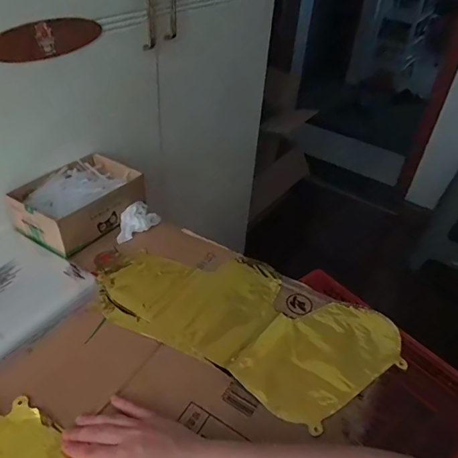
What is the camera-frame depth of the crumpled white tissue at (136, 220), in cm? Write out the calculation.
Opposite edges: (117, 242), (160, 217)
Physical size across the view ≈ 8.4 cm
Size in pixels = √((160 − 117)² + (242 − 217)²) = 50 px
Focal length ≈ 400 px
Depth = focal length × physical size / size in pixels = 400 × 8.4 / 50 = 67.2 cm
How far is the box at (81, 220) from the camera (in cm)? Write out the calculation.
Opposite edges: (20, 232), (142, 173)
Physical size across the view ≈ 22.7 cm
Size in pixels = √((142 − 20)² + (232 − 173)²) = 136 px
Depth = focal length × physical size / size in pixels = 400 × 22.7 / 136 = 66.8 cm
